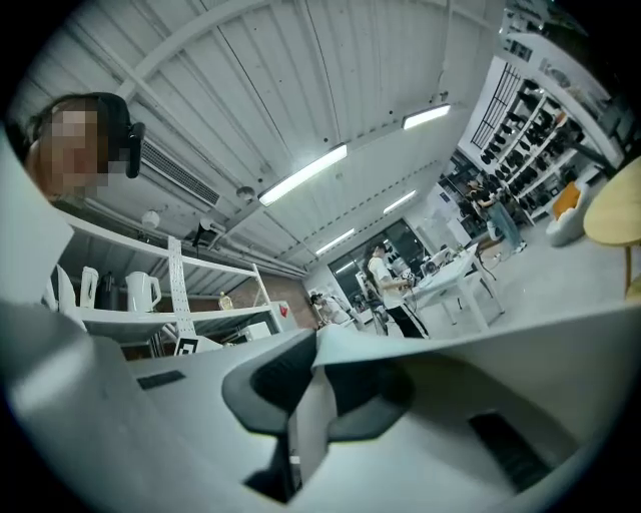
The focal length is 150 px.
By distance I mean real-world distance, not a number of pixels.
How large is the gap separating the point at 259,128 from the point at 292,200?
1316 mm

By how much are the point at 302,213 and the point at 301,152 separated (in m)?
1.305

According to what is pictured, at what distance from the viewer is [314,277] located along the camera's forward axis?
5.070 m

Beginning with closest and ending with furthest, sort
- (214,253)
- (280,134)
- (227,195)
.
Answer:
(280,134)
(227,195)
(214,253)

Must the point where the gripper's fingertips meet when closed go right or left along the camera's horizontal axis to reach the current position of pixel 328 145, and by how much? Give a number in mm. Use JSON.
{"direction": "right", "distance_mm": 107}

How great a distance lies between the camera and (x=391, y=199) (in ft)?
12.835

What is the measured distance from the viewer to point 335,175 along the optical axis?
242.2cm

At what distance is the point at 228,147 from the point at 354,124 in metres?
1.616

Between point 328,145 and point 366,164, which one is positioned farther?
point 366,164

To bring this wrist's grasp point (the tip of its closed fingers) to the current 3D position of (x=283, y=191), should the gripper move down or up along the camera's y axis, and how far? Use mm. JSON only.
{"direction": "up", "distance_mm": 783}

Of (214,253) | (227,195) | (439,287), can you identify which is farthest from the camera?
(214,253)

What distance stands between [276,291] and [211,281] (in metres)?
2.162

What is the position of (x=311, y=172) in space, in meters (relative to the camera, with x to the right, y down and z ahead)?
(-0.103, -0.950, 1.643)

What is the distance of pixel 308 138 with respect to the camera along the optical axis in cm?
161.0

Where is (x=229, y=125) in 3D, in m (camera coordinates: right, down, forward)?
(-0.876, -1.235, 1.056)

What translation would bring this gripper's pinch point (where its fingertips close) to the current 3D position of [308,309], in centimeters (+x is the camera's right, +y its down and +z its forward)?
(-35.7, 166.1, 437.5)

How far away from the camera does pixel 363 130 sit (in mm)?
1807

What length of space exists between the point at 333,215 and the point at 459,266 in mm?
2833

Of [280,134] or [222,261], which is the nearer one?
[280,134]

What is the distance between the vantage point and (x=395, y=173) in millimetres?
3188

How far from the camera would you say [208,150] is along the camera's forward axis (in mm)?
1143

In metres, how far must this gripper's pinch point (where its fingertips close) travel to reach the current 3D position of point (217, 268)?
1.382

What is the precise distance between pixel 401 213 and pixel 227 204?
17.135 feet

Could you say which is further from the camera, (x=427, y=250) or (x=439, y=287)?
(x=427, y=250)

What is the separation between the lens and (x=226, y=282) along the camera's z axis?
147.1 centimetres

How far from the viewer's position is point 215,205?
4.723 ft

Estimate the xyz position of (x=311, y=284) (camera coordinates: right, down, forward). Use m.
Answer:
(-0.295, 1.024, 4.996)
